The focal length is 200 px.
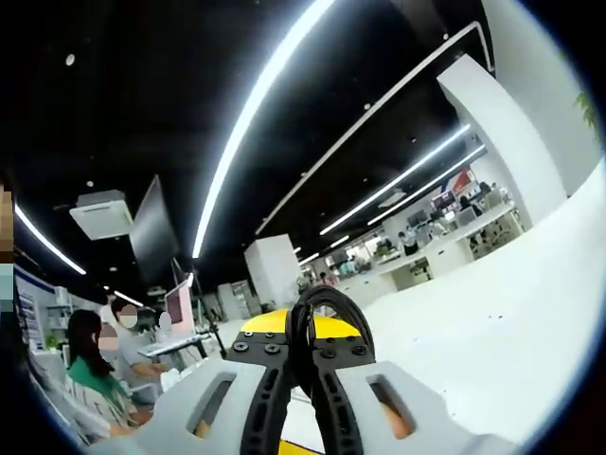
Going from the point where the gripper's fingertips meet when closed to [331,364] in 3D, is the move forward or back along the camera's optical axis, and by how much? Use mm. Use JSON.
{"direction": "back", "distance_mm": 65}

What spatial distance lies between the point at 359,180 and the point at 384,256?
6.033 ft

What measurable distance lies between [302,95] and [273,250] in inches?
153.53

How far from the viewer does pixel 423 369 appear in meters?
0.256

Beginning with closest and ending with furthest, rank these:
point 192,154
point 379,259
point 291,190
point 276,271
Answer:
point 192,154 → point 291,190 → point 379,259 → point 276,271

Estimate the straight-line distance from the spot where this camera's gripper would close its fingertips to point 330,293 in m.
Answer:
0.024

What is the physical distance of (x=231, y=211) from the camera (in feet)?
13.007

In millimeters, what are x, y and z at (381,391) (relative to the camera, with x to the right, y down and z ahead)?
(28, 57, 48)

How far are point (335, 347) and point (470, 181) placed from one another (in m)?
5.531

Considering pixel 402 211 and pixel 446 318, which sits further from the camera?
pixel 402 211

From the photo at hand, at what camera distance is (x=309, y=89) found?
6.472 ft

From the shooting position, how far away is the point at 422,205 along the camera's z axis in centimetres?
451.5

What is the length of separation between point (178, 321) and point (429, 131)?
15.058ft

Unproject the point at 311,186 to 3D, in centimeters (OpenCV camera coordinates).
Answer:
(20.6, -85.2, 410.3)

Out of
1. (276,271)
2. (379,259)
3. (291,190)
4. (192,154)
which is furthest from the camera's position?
(276,271)

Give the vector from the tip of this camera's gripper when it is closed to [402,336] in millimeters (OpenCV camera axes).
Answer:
(276, 254, 324)

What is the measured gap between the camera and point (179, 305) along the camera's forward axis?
77.2cm

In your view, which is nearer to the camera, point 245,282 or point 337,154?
point 337,154

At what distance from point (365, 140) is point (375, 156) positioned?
0.632 m

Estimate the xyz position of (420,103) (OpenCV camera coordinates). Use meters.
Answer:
(1.952, -2.014, 2.375)

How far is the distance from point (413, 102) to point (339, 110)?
1.313m

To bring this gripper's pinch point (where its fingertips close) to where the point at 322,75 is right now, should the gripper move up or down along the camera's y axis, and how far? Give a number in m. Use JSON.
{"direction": "up", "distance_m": 1.794}

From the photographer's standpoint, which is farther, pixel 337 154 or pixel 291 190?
pixel 291 190

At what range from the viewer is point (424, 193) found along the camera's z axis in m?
4.465

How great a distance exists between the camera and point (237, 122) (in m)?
1.800

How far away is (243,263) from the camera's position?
5570mm

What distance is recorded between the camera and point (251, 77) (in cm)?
161.8
